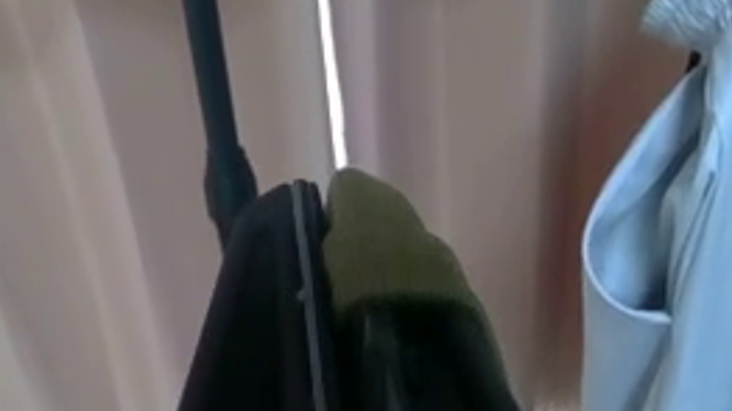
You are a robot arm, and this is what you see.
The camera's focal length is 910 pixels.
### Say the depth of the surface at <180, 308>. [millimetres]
977 millimeters.

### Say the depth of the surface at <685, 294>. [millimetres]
447 millimeters.

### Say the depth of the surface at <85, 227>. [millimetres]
896 millimeters.

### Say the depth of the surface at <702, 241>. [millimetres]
435 millimeters.

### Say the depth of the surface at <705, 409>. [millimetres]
476 millimeters.

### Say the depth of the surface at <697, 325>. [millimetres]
449 millimeters.

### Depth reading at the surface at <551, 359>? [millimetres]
1125 millimeters.

